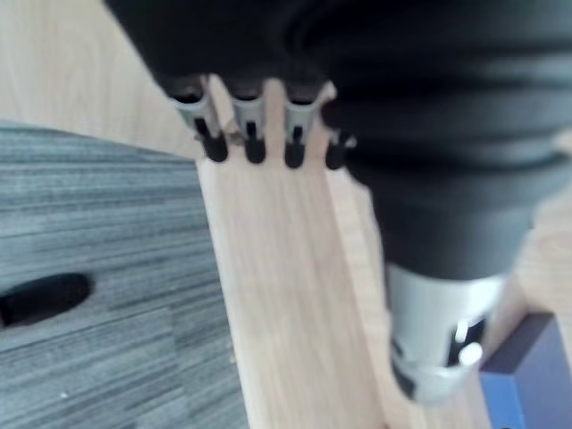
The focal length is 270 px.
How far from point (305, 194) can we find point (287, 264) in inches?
7.95

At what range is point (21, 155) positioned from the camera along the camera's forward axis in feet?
1.577

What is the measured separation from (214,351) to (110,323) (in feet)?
0.703

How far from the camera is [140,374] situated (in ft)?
1.699

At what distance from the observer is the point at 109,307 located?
20.12 inches

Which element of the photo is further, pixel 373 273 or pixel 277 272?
pixel 373 273

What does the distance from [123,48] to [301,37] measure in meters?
0.370

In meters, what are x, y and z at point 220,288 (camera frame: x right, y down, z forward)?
(-0.172, 0.161, 0.637)

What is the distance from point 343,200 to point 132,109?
20.75 inches

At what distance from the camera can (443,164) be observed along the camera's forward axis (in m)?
0.043

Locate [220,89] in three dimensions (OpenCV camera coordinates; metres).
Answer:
(-0.106, -0.188, 0.395)

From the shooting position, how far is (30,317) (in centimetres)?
44.3

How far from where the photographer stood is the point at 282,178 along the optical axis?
0.712 metres

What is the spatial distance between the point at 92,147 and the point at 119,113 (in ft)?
0.554

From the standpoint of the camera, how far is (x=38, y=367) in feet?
1.443

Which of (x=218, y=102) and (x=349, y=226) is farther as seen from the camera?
(x=349, y=226)

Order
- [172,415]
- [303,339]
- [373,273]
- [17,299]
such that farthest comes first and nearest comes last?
1. [373,273]
2. [303,339]
3. [172,415]
4. [17,299]

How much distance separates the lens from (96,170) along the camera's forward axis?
0.543 metres

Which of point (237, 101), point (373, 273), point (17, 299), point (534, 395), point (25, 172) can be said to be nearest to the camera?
point (237, 101)

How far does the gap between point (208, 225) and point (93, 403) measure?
15.20 inches

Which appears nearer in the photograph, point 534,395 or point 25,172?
point 534,395

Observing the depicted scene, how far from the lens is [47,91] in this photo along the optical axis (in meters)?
0.376

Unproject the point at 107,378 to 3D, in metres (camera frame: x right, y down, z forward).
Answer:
(-0.336, 0.288, 0.488)
